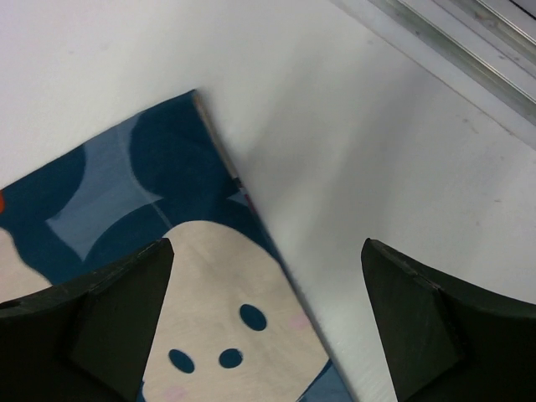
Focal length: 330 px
<question>Is the metal rail near (469, 42) still farther away than 5 cm along the line the tool tip is pointing?</question>
<answer>yes</answer>
<question>Distance of the cloth near (152, 193) from the gripper fingertips? Tell me briefly.</question>
<answer>Looks like 8.3 cm.</answer>
<question>Looking at the image, does the metal rail near (469, 42) sit to the right of the end effector?</question>
<answer>yes</answer>
